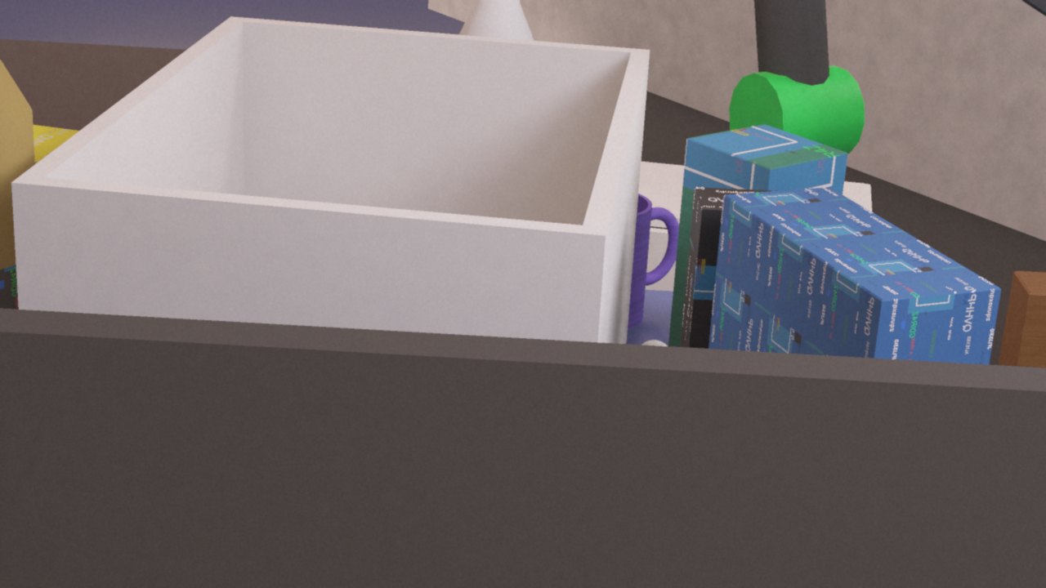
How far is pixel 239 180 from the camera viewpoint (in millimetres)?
1267

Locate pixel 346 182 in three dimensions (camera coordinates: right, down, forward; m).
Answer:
(-0.129, -0.081, 1.272)

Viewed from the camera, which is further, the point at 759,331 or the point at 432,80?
the point at 432,80

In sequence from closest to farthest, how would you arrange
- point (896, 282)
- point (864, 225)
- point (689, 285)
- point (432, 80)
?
point (896, 282) < point (864, 225) < point (689, 285) < point (432, 80)

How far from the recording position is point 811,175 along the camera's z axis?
1080 millimetres

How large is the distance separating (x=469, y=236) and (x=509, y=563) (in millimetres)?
283

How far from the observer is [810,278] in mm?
886

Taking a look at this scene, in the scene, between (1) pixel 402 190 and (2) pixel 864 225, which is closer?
(2) pixel 864 225

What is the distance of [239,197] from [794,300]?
288 mm

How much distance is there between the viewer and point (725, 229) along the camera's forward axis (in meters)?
0.967

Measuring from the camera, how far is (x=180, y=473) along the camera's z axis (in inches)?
23.45

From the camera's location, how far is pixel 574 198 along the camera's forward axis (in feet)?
4.117

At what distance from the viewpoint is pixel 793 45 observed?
1.268 m

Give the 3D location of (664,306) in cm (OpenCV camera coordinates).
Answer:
(11.1, 1.0, 136.9)

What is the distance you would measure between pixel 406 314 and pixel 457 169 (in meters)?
0.392

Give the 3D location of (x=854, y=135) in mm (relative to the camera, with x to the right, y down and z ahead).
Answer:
(245, -117, 1291)

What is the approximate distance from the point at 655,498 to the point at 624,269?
1.800ft

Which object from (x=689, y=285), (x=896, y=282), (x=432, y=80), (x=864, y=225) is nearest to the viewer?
(x=896, y=282)

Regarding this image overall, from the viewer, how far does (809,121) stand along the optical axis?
1.266 metres

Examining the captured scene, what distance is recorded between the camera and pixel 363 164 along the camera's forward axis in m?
1.265

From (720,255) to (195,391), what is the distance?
451mm

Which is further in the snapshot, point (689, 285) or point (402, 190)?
point (402, 190)

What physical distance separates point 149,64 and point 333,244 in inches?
188.20
